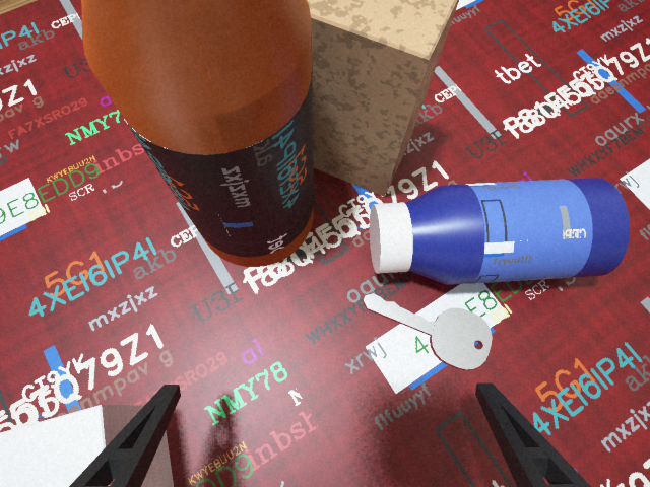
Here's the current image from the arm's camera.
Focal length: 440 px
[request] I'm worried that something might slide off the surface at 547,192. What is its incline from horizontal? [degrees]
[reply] Approximately 24 deg.
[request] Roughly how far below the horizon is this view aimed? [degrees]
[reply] Approximately 69 deg.
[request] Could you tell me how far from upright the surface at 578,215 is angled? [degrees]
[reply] Approximately 82 deg.
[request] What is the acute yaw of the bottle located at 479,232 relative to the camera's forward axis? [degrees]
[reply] Approximately 83 deg.
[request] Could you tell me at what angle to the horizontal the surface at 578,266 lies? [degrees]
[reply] Approximately 68 deg.
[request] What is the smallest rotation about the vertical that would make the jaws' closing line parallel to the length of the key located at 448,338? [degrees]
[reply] Approximately 23 deg.
